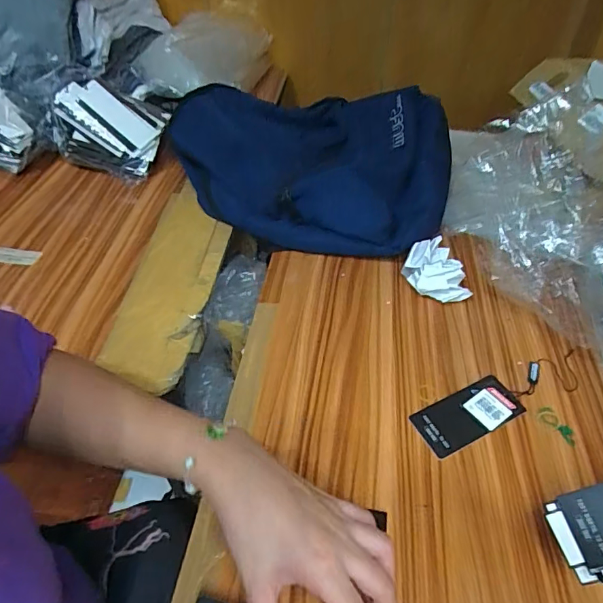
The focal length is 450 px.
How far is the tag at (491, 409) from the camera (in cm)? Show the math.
Edges: (421, 438), (557, 368)
Real size: about 15.2 cm
Size in pixels = sqrt((557 - 421)^2 + (438 - 368)^2) = 153 px
Distance from the camera = focal length * real size / size in pixels = 450 * 15.2 / 153 = 44.7 cm
